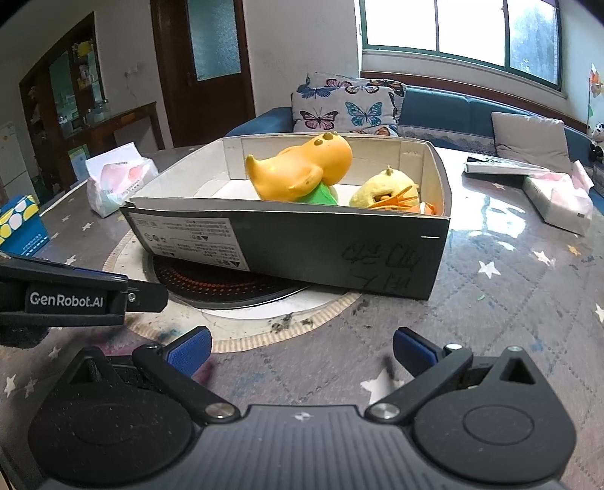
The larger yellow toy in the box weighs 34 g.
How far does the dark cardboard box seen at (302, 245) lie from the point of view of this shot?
Its depth is about 19.0 cm.
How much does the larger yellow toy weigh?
34 g
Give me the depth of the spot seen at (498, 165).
34.0 cm.
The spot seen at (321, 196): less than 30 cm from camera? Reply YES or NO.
YES.
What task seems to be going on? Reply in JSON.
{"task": "picking up or placing toys in an open box"}
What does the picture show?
A black gripper faces an open box holding yellow toys on a table with a star-patterned cover, with a blue sofa behind it.
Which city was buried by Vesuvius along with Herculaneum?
Pompeii was buried by the eruption in AD 79.
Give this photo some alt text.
Robot gripper in front of a box of yellow toys in a living room.
